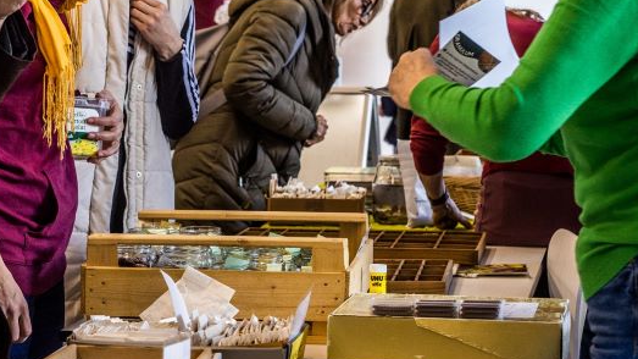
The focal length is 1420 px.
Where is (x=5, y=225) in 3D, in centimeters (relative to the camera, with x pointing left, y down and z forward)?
(60, 9, 270)

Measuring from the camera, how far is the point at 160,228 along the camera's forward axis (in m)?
3.09

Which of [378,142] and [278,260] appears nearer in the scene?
[278,260]

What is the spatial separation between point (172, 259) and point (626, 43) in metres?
1.15

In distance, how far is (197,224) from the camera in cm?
330

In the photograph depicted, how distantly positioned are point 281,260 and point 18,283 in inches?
20.2

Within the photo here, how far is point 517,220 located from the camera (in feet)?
12.8

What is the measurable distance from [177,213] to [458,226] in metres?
1.37

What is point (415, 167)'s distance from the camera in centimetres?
413

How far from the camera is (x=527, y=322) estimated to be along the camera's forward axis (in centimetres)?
245

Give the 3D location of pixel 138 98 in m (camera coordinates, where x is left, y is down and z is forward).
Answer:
(0.42, -0.19, 3.28)

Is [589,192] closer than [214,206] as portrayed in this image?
Yes

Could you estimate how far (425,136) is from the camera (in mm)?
3837

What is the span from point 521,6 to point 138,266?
11709 millimetres

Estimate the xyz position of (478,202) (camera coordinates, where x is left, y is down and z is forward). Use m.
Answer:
(-0.48, 0.07, 4.34)

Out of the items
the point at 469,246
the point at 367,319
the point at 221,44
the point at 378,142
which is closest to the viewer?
the point at 367,319

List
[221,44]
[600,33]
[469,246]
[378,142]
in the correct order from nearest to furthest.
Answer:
[600,33], [469,246], [221,44], [378,142]

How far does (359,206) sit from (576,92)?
198cm

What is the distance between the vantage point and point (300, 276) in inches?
105

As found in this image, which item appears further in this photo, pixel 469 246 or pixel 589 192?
pixel 469 246

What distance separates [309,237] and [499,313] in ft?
1.82

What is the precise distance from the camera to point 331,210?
3866mm

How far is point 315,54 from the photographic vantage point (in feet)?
15.5
